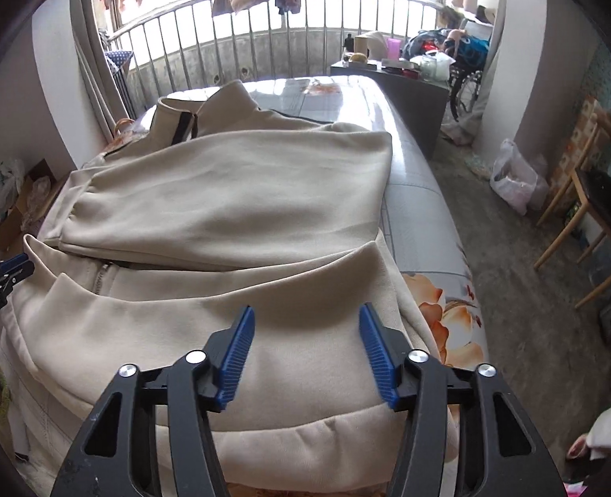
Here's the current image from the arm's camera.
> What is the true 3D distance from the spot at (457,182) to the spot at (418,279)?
Approximately 1087 mm.
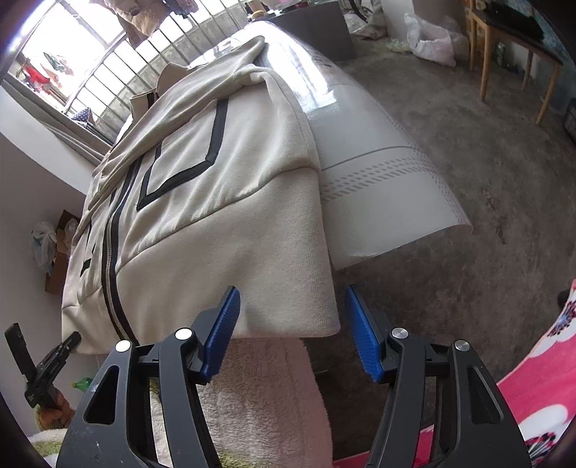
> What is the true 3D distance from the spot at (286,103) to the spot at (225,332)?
Approximately 147 mm.
